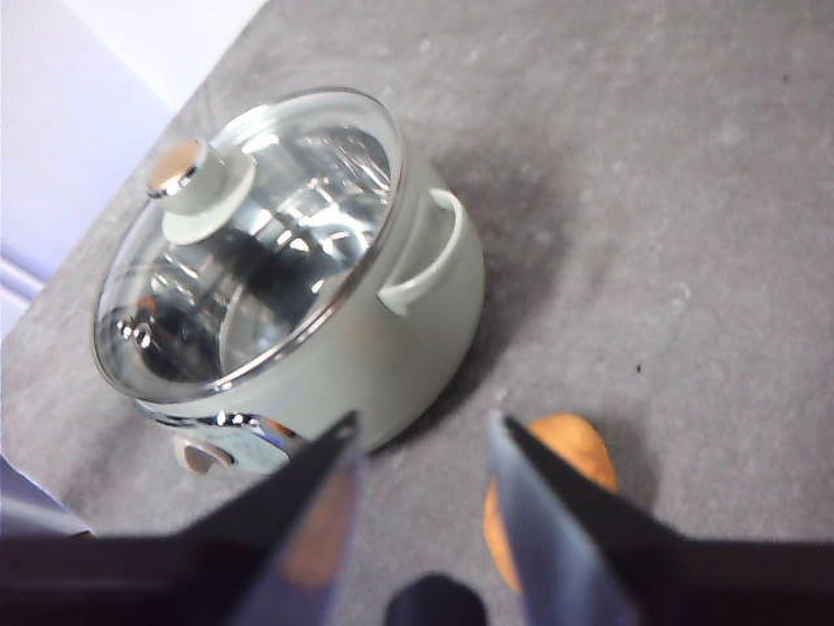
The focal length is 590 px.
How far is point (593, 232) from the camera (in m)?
0.417
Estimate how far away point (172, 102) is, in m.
1.444
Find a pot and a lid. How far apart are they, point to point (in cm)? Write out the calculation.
Pot: pixel (293, 286), depth: about 48.6 cm
Lid: pixel (258, 227), depth: about 46.7 cm
Difference across the image: about 5.1 cm
Depth difference = 48.6 - 46.7 = 1.9 cm
Distance = sqrt(difference across the image^2 + depth difference^2) = sqrt(5.1^2 + 1.9^2) = 5.4 cm
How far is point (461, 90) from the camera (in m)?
0.581
